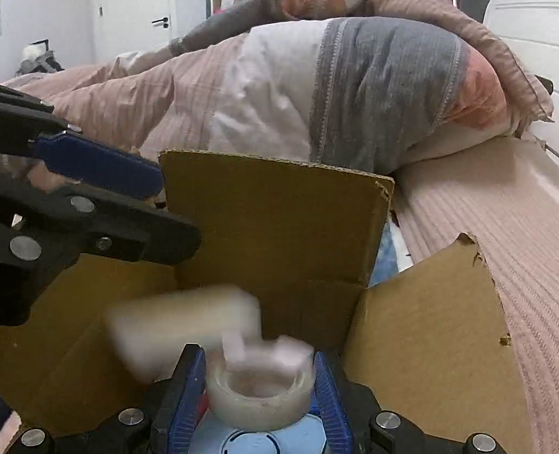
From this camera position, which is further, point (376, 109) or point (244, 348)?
point (376, 109)

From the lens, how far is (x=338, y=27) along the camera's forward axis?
407 millimetres

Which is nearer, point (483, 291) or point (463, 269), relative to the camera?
point (483, 291)

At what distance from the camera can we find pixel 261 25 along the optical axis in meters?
0.46

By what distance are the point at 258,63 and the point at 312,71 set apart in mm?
74

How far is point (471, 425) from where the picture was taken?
0.08 m

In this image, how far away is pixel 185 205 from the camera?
19.2cm

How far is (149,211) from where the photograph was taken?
0.10 m

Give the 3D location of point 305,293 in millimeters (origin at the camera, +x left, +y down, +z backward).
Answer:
(-16, 41, -205)

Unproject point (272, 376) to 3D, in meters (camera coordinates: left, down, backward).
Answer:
(0.002, 0.054, -0.112)

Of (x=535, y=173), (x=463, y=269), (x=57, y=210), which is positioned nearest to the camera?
(x=57, y=210)

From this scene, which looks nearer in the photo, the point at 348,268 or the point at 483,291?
the point at 483,291

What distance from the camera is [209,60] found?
0.43 metres

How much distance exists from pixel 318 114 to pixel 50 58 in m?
2.51

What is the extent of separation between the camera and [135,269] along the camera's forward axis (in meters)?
0.18

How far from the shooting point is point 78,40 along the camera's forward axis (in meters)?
2.45

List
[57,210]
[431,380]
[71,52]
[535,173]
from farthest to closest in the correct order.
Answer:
[71,52] → [535,173] → [431,380] → [57,210]

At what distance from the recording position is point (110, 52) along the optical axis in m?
2.77

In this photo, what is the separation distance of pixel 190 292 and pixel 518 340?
0.26m

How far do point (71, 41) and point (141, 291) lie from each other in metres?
3.40

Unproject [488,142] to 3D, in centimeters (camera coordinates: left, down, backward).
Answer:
(-37.1, -16.2, -49.9)

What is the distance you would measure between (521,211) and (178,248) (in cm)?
44.2

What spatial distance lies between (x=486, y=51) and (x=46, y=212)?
0.60 metres
